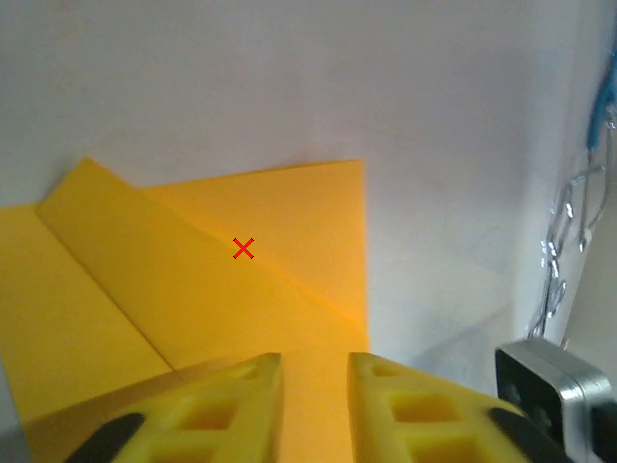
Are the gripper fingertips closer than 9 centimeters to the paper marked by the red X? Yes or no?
Yes.
